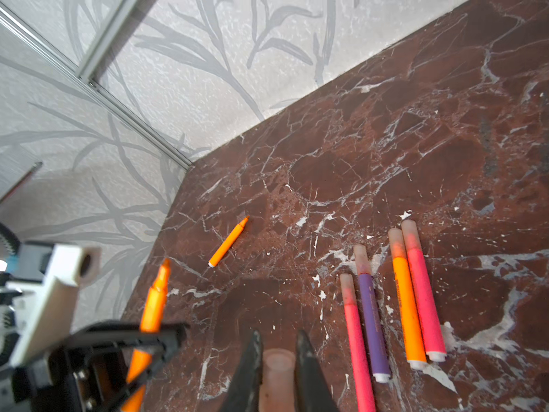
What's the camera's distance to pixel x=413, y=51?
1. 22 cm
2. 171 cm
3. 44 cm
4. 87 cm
3. 44 cm
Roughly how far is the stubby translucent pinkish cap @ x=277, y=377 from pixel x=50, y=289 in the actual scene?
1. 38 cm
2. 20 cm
2. 20 cm
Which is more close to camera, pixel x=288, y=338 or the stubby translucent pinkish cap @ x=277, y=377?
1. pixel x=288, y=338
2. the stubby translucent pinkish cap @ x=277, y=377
2. the stubby translucent pinkish cap @ x=277, y=377
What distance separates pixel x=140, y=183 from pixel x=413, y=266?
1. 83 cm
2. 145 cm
1. 83 cm
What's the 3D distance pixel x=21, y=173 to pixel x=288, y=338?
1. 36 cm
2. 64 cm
2. 64 cm
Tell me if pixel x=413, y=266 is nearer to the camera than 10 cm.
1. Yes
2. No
2. No
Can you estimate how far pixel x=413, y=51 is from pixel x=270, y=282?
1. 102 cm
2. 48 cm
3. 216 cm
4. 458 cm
2. 48 cm
